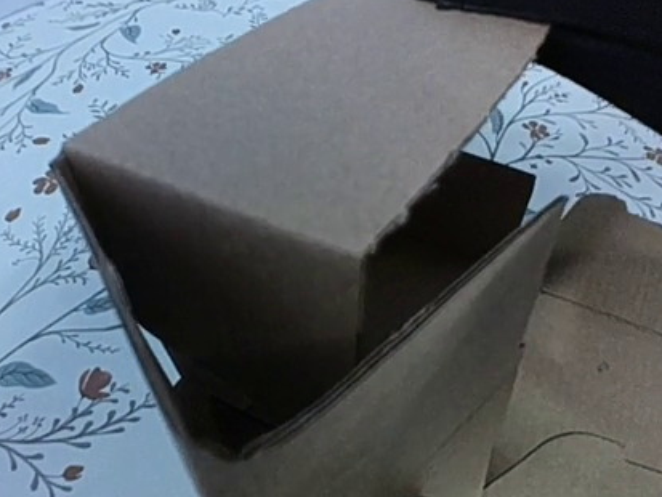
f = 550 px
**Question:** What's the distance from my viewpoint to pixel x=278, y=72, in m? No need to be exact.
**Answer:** 0.09 m.

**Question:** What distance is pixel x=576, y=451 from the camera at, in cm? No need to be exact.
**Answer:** 15 cm.

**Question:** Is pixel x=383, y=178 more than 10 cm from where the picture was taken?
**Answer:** No.

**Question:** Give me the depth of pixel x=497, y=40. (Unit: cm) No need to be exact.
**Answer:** 9 cm.

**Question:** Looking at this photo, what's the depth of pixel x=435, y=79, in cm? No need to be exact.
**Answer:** 8 cm.

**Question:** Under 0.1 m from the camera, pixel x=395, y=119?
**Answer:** Yes.

